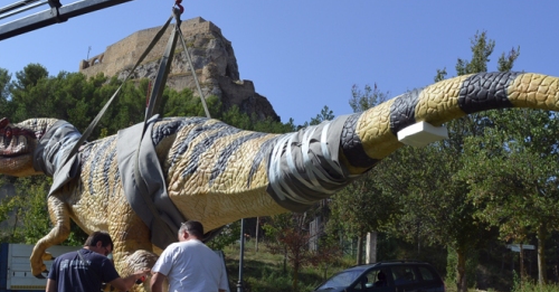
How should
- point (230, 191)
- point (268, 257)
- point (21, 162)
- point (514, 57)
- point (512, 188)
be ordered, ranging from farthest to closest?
point (268, 257), point (514, 57), point (512, 188), point (21, 162), point (230, 191)

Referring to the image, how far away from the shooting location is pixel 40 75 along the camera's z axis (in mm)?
44428

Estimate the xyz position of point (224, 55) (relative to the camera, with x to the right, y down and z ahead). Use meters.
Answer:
(-5.41, -8.79, 71.79)

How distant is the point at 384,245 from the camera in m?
32.7

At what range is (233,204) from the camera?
5.42 meters

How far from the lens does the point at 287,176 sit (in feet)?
16.2

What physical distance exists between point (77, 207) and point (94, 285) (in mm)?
1704

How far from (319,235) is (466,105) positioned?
23.5m

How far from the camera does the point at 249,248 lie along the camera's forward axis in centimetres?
3338

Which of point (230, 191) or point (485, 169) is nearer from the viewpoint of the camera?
point (230, 191)

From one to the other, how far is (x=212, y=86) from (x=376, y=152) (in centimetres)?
6211

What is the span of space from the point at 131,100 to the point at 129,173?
31809mm

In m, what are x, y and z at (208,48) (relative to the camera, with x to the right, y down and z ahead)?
(-6.88, -9.38, 71.27)

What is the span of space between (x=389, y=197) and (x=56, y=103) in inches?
784

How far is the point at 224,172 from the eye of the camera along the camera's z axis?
540 cm

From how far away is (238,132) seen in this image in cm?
583

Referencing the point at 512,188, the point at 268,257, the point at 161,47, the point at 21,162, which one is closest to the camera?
the point at 21,162

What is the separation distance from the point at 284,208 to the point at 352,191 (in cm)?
1952

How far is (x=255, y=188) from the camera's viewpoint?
5176mm

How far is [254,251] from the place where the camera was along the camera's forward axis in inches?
1270

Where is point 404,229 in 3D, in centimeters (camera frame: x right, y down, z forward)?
(378, 255, 2229)

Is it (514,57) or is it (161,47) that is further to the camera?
(161,47)

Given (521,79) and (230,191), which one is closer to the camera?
(521,79)
